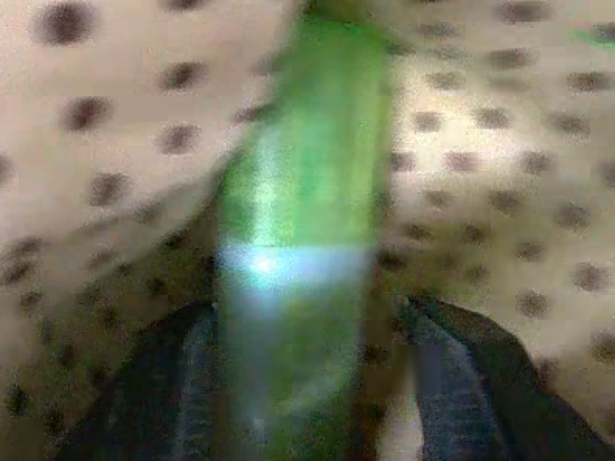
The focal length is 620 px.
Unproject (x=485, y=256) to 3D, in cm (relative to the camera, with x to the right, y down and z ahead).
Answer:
(3.0, 0.5, 10.5)

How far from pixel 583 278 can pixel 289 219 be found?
4.5 centimetres

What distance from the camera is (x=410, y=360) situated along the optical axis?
9.7 centimetres

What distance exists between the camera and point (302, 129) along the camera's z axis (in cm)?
8.7

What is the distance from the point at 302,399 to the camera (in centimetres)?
8.9

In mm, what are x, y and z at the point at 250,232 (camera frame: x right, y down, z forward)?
(-9, 0, 94)

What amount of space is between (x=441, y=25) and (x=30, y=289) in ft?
0.218

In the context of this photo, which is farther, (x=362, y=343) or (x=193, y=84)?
(x=362, y=343)

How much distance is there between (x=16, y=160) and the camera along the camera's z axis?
0.061 metres

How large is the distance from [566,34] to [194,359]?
0.211ft

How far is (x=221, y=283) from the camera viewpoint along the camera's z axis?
0.305 ft

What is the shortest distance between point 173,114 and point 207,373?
0.122 ft

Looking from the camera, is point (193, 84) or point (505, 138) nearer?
point (193, 84)

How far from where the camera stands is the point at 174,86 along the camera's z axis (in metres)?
0.067

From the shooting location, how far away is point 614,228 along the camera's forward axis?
0.091 meters

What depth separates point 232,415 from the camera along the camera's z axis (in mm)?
89
